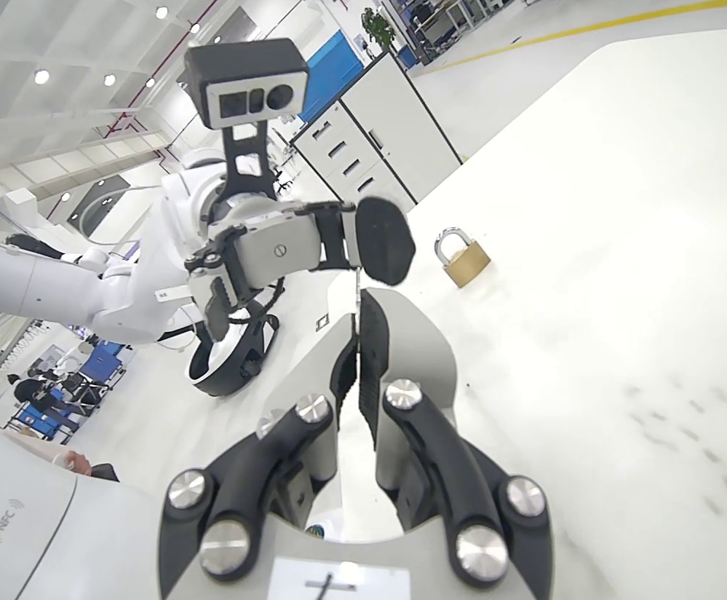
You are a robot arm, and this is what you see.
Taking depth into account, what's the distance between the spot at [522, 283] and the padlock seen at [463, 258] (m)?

0.068 meters.

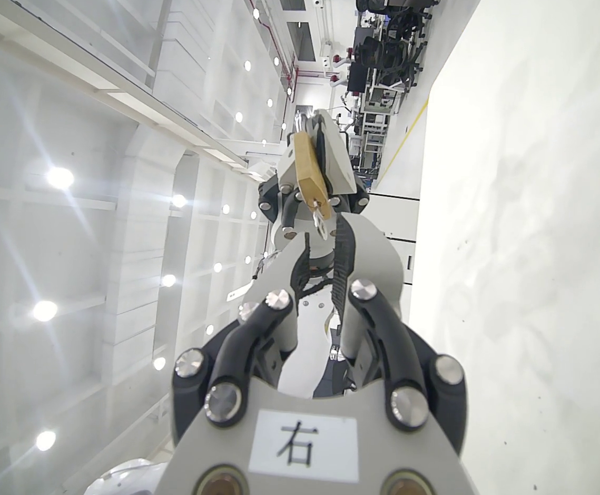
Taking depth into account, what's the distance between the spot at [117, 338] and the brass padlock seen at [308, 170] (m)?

4.276 meters.

